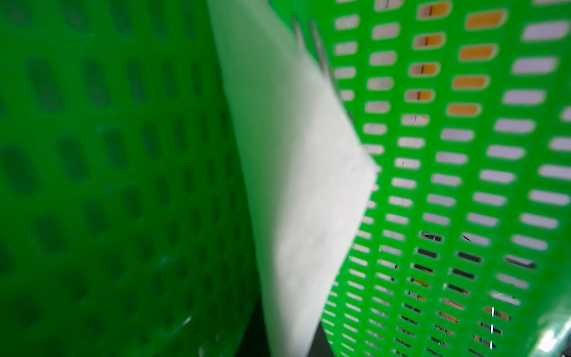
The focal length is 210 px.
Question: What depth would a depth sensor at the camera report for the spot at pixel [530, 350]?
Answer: 3.1 inches

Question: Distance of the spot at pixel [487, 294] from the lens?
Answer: 3.1 inches

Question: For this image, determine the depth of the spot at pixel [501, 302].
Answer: 3.0 inches

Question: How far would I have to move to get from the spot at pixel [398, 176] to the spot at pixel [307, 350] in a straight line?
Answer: 2.3 inches

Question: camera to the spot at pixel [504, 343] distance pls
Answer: 3.2 inches

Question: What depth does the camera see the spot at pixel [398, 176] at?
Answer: 3.0 inches

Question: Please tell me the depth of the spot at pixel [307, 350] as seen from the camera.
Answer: 2.3 inches

